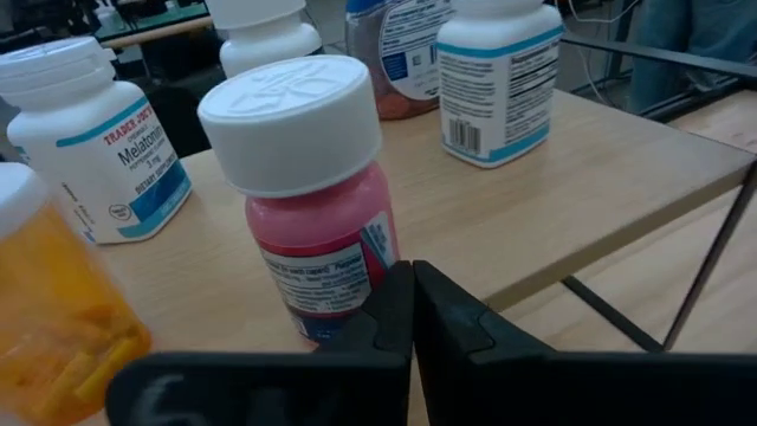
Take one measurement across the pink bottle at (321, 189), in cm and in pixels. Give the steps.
Real size ≈ 3.5 cm
Edges: (248, 222), (377, 165)
Size in the image = √((377 − 248)² + (222 − 165)²) = 141 px
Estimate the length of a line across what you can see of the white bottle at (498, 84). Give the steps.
Real size ≈ 5.1 cm
Edges: (441, 84), (554, 84)
Size in the image = 554 − 441 = 113 px
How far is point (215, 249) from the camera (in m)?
0.169
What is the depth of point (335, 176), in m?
0.082
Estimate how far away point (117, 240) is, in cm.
18.1
